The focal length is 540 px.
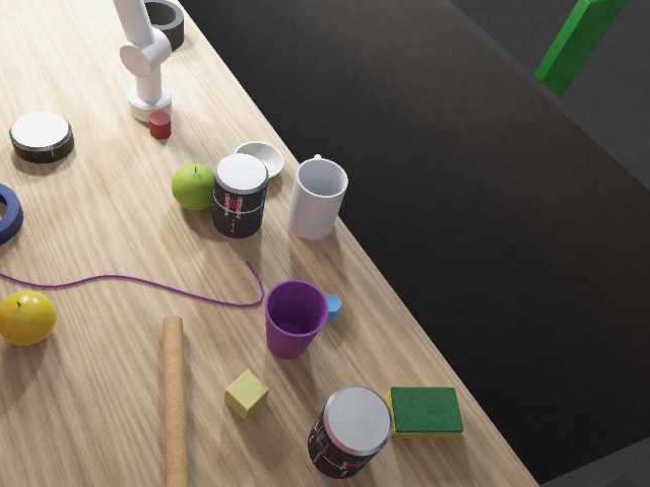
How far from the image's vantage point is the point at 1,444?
0.58m

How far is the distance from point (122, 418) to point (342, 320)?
0.31 metres

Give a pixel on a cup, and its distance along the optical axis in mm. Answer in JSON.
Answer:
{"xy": [294, 317], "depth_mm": 717}

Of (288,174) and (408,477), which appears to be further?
(288,174)

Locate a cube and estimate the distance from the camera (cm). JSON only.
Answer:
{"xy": [246, 395], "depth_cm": 62.6}

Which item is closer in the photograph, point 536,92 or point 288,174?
point 536,92

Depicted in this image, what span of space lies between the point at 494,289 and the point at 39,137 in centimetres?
76.1

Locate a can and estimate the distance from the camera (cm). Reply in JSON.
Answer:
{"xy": [42, 137], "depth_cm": 79.3}

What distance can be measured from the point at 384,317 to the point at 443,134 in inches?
13.13

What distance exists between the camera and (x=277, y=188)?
34.27 inches

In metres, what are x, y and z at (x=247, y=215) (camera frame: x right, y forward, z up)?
(-0.109, 0.752, 0.039)

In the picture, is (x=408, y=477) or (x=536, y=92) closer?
(x=408, y=477)

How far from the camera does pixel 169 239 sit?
773 mm

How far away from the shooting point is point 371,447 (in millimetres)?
544

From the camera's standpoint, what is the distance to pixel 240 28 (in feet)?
4.55

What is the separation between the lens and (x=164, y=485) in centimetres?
58.7

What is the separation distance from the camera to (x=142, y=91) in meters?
0.86

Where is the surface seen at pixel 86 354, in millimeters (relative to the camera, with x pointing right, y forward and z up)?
(-291, 654, -136)

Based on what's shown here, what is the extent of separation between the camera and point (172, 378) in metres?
0.63

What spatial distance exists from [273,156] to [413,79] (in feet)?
0.89
